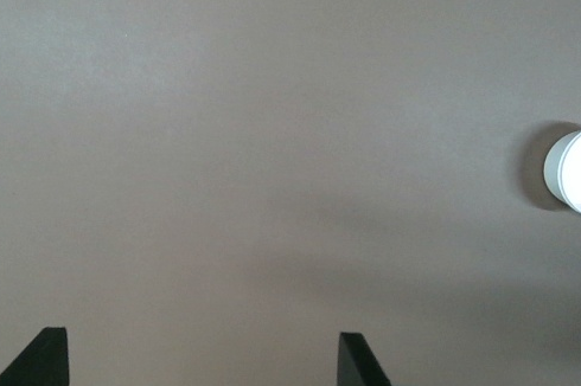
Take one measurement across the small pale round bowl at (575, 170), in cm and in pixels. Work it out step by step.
Actual size ≈ 10.2 cm
Edges: (575, 132), (575, 211)
Apparent size = 211 − 132 = 79 px
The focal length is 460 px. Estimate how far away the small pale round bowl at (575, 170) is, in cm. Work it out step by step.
Distance = focal length × actual size ÷ apparent size = 460 × 10.2 ÷ 79 = 59.4 cm
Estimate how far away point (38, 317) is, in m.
0.641
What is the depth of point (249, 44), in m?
0.596
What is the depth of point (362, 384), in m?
0.120
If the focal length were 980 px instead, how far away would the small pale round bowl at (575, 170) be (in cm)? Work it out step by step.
Distance = focal length × actual size ÷ apparent size = 980 × 10.2 ÷ 79 = 126.5 cm
